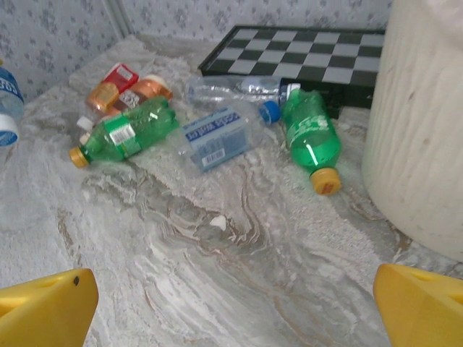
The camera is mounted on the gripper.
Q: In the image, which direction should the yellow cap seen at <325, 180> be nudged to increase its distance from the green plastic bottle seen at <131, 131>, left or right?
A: right
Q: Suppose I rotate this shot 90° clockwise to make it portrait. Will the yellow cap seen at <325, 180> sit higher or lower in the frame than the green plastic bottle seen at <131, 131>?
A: lower
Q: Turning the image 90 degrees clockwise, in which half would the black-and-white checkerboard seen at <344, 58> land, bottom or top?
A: bottom
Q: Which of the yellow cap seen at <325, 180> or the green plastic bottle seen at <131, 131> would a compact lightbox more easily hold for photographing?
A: the yellow cap
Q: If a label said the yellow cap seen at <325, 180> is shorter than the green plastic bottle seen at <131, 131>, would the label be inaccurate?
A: no
